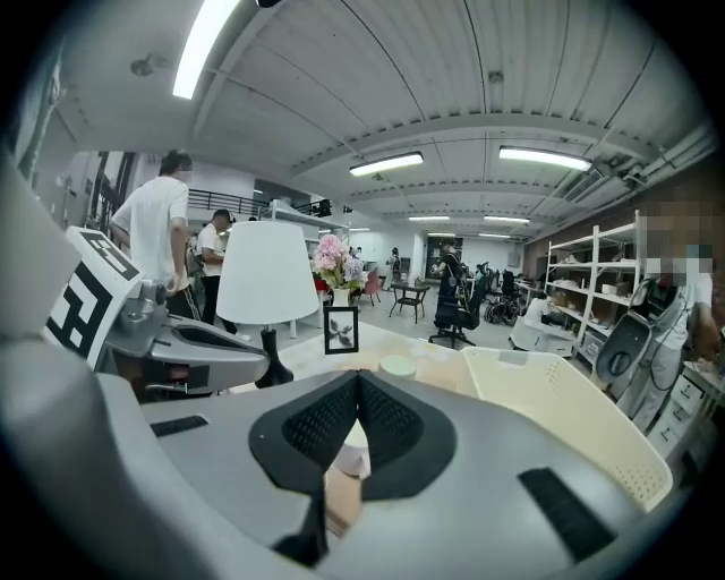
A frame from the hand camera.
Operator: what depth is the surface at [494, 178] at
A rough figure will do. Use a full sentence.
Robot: The z-distance from the camera to the surface at [494, 178] is 2.4 m.
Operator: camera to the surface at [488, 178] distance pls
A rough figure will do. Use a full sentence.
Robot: Along the camera's viewing axis, the surface at [488, 178] is 2.5 m out.
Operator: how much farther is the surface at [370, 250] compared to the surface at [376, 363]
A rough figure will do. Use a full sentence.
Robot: From the viewpoint, the surface at [370, 250] is farther than the surface at [376, 363] by approximately 5.1 m.
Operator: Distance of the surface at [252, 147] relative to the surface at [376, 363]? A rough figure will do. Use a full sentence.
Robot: Taking depth into account, the surface at [376, 363] and the surface at [252, 147] are 3.5 m apart.
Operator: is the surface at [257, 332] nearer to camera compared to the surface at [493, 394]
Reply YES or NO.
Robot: NO
